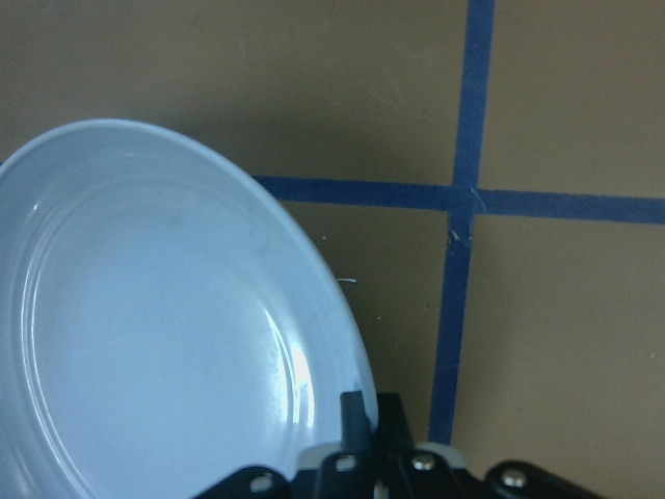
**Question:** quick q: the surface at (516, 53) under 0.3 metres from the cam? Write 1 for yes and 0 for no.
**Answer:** 1

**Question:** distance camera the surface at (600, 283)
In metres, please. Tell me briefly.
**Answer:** About 0.189 metres.

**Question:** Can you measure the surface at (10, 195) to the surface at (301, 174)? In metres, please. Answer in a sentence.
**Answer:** That's roughly 0.117 metres.

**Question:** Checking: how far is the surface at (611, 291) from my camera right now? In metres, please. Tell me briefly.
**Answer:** 0.189 metres from the camera.

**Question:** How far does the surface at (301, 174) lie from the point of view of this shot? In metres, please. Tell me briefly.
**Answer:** 0.200 metres, roughly.

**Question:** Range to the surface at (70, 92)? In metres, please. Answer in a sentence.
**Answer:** I'd say 0.210 metres.

